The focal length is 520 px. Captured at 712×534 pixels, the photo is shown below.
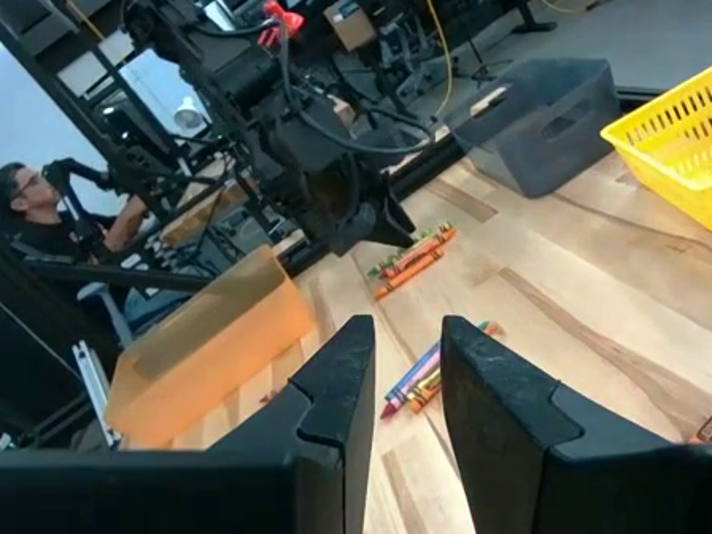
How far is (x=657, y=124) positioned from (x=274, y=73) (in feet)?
1.154

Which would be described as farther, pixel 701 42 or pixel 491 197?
pixel 701 42

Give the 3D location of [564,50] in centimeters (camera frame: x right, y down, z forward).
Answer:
(141.4, -146.7, 341.2)

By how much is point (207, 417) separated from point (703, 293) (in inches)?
19.23

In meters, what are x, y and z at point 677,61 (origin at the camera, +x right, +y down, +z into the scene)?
(1.527, -0.976, 2.366)

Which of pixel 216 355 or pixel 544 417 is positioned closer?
pixel 544 417

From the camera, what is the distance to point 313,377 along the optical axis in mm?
77

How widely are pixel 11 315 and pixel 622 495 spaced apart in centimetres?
84.3

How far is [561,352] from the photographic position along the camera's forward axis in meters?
0.356

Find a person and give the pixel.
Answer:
[19, 189]

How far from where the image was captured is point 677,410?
0.904 feet

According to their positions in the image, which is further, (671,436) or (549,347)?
(549,347)

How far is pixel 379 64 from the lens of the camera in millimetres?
3888

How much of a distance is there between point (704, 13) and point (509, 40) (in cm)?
184.9

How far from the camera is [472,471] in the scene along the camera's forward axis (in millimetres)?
86

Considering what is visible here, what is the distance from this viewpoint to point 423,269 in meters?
0.556

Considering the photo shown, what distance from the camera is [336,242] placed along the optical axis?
52.3cm

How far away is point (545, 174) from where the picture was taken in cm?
51.5
